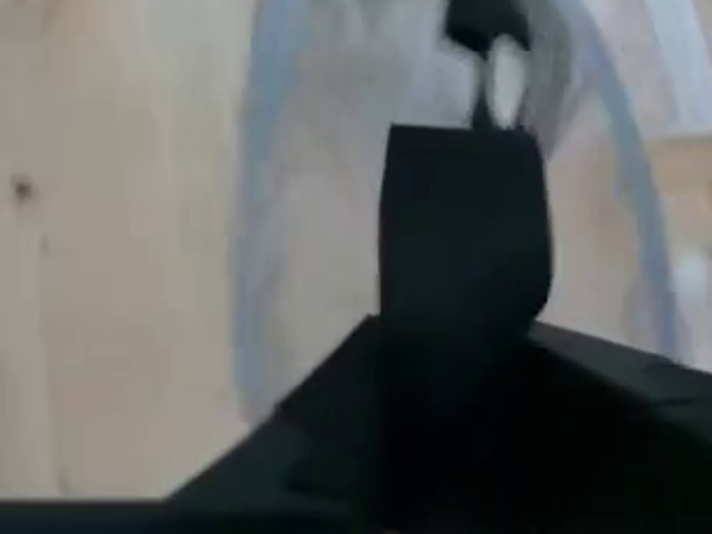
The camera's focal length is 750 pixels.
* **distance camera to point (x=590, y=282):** 27.2 centimetres.
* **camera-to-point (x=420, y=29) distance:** 30.7 centimetres.
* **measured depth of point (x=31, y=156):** 27.1 centimetres.
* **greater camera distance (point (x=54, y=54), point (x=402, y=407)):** Point (x=54, y=54).
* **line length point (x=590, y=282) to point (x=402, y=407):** 20.2 centimetres.
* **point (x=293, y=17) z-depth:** 30.4 centimetres.
